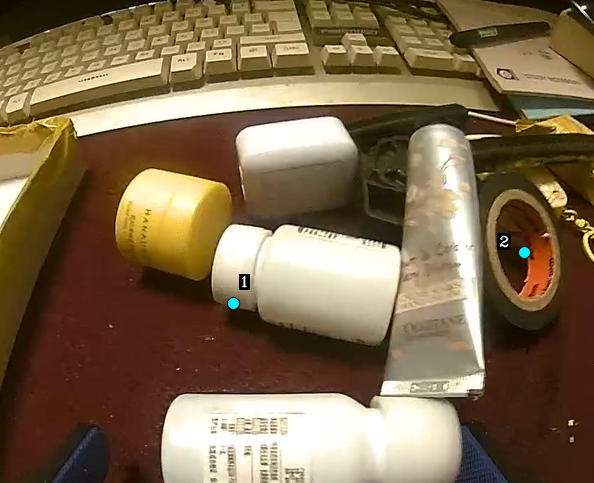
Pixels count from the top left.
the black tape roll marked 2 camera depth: 7 inches
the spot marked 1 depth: 5 inches
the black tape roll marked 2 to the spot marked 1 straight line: 5 inches
